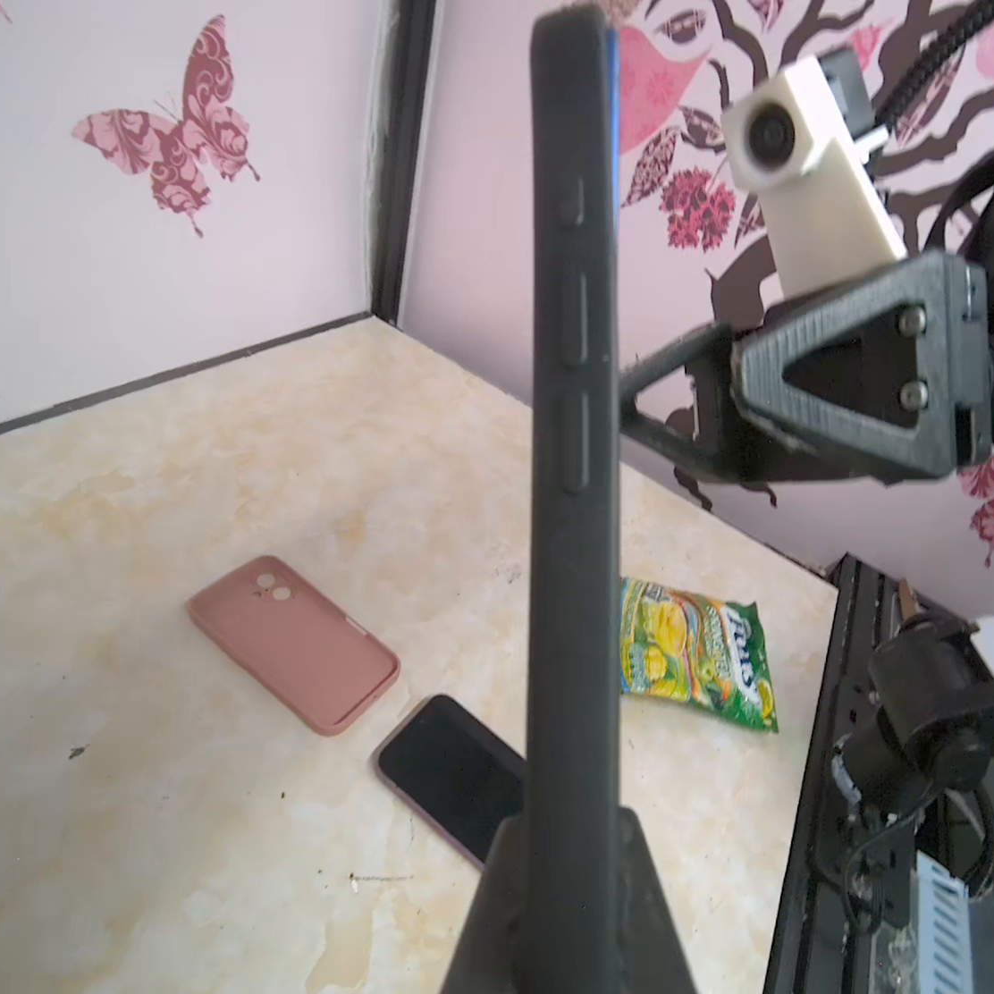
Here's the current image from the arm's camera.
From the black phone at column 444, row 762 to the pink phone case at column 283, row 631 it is 15 centimetres.
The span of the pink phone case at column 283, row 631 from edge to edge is 8 centimetres.
